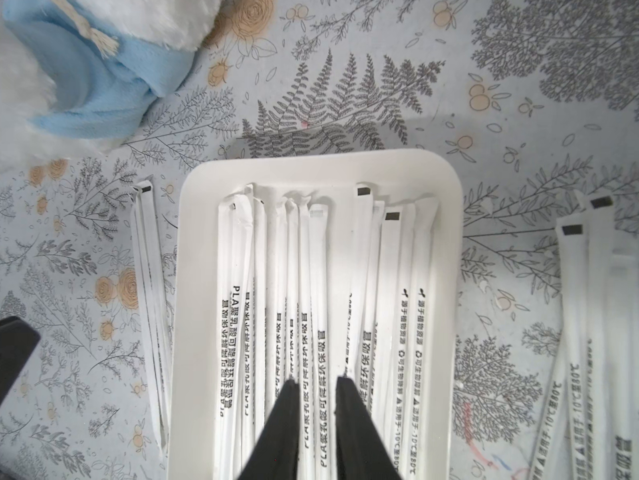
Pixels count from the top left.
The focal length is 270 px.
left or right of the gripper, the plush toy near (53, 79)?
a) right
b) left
b) left

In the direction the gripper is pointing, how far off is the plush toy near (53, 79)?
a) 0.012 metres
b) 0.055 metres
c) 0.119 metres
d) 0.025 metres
c) 0.119 metres

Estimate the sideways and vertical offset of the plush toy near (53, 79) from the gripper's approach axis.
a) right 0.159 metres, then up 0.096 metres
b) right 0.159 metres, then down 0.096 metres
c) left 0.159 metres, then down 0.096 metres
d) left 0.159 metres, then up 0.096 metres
d) left 0.159 metres, then up 0.096 metres

